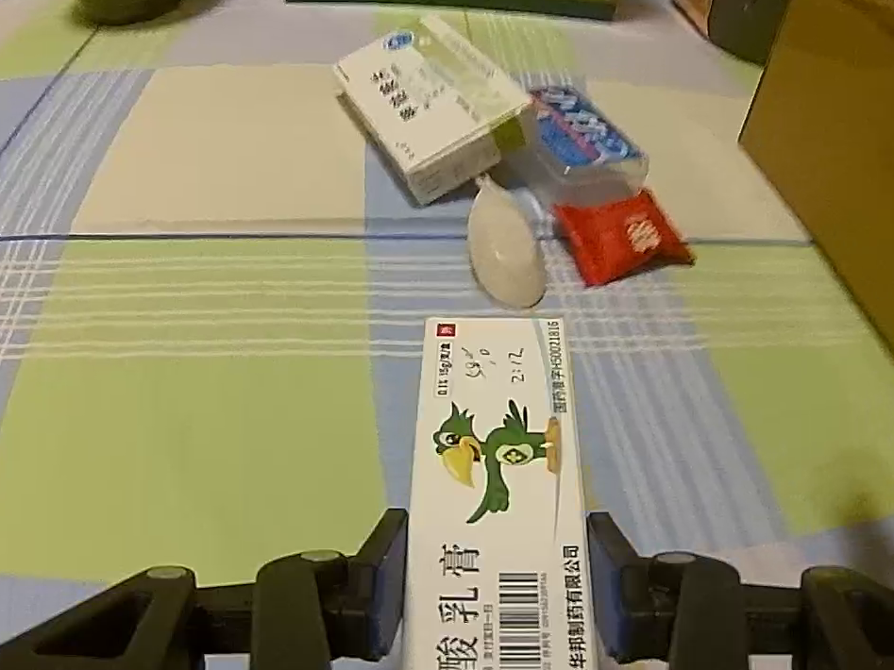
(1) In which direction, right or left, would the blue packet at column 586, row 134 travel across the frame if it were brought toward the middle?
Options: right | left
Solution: left
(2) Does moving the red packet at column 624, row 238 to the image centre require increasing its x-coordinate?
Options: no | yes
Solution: no
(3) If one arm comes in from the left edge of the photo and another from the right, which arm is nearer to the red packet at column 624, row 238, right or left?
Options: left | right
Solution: right
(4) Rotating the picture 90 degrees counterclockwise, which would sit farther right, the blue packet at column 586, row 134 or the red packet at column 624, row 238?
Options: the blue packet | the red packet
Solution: the red packet
